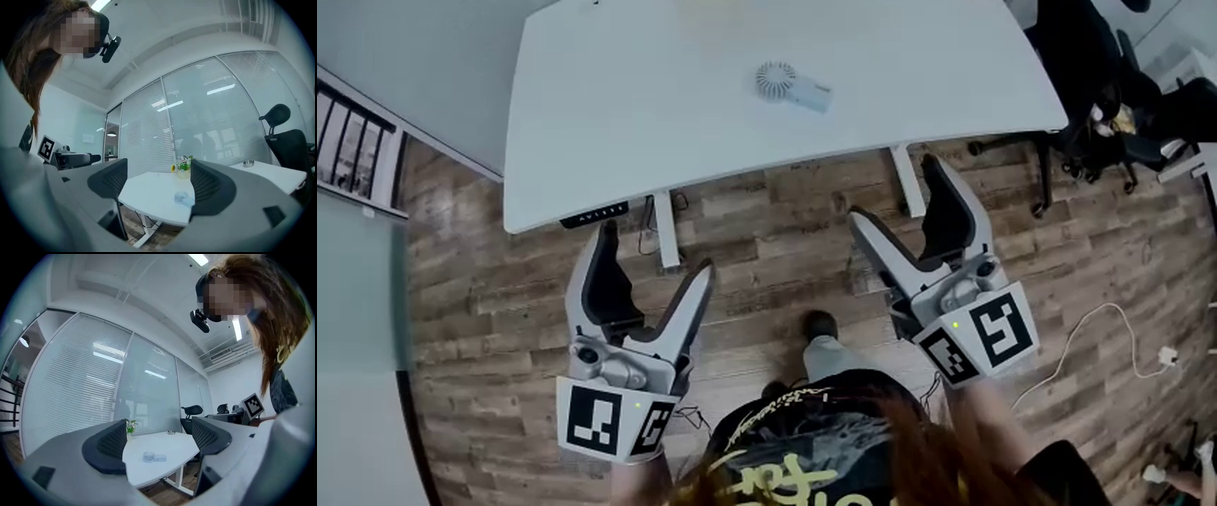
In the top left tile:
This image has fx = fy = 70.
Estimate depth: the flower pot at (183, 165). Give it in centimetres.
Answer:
53.8 centimetres.
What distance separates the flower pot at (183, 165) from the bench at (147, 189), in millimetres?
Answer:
328 millimetres.
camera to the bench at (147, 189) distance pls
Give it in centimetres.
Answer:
41.5 centimetres.
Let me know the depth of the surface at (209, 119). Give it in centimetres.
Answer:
72.7 centimetres.
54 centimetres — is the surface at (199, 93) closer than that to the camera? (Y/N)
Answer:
N.
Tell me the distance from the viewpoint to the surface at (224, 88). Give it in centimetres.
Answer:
68.7 centimetres.
